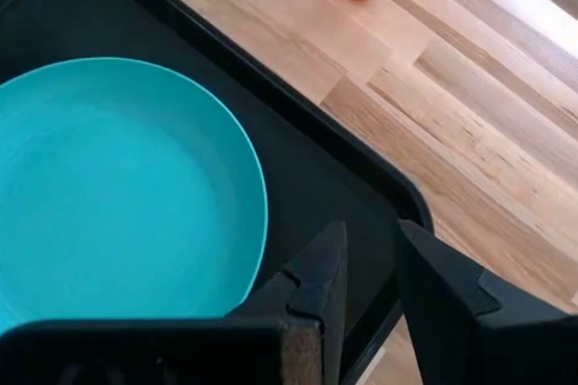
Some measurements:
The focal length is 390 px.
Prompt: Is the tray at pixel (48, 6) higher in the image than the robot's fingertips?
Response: yes

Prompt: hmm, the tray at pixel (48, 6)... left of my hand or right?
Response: left

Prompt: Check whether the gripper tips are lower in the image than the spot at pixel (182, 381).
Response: no

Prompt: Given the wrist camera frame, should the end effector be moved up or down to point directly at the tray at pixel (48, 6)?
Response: up

